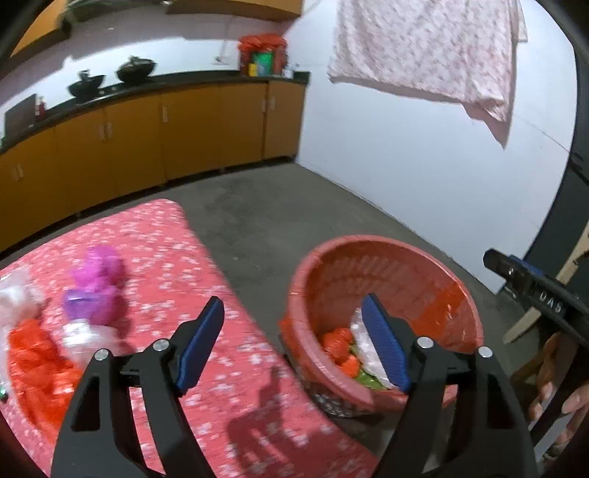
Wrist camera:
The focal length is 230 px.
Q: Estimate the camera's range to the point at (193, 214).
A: Approximately 122.1 cm.
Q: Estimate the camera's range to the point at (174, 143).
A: Approximately 126.1 cm.
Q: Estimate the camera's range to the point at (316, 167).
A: Approximately 184.3 cm.
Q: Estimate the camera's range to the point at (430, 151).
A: Approximately 103.2 cm.
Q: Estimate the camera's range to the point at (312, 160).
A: Approximately 184.6 cm.
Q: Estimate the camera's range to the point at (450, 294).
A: Approximately 29.0 cm.
